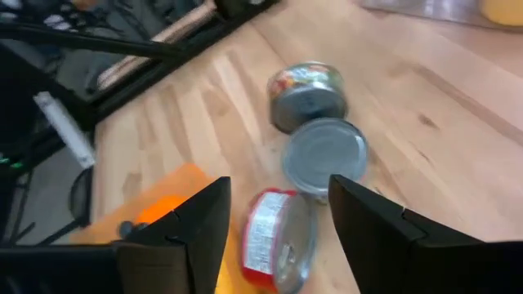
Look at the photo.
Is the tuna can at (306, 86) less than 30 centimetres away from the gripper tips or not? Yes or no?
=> Yes
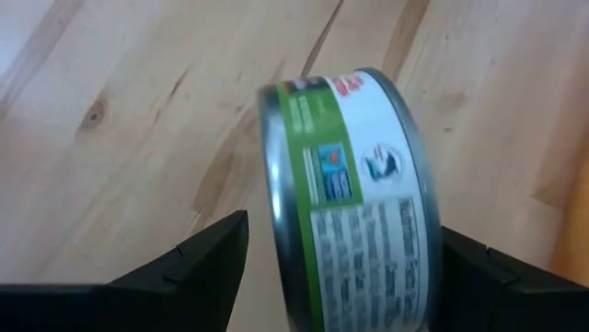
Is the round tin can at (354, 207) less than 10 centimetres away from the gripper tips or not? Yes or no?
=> Yes
